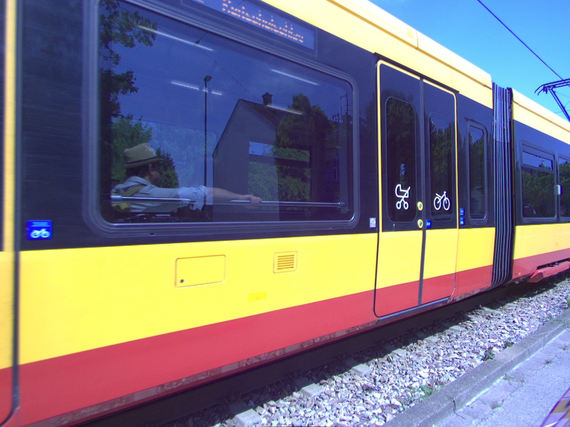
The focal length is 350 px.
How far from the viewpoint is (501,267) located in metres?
5.16

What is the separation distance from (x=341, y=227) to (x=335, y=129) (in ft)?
2.55

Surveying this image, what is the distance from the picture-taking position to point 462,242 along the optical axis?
4191mm

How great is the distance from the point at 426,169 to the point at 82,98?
3.76m

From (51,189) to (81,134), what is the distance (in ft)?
1.15

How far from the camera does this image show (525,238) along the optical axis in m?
5.49

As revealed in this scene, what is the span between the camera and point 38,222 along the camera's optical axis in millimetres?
1696

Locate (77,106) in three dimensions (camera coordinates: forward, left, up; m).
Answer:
(3.93, 2.24, 1.11)

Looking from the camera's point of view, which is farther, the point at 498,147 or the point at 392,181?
the point at 498,147

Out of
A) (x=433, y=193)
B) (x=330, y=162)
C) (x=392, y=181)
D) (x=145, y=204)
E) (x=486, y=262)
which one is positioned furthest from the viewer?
(x=486, y=262)

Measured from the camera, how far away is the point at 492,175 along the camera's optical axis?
4.86 metres

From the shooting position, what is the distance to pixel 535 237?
5.75 metres

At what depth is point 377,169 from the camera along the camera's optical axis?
10.6 feet

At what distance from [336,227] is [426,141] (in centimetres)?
162

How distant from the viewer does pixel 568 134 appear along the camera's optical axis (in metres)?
6.97

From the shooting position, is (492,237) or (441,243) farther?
(492,237)

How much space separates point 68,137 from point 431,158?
3759 mm

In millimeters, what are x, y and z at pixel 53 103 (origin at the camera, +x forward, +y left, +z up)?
(3855, 2445, 1129)

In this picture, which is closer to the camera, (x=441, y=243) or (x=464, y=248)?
(x=441, y=243)

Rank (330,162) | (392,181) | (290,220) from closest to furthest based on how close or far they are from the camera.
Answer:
(290,220), (330,162), (392,181)

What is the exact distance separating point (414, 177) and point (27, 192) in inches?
126

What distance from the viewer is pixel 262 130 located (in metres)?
5.24

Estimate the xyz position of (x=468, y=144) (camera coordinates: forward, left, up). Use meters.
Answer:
(4.16, -2.21, 0.80)
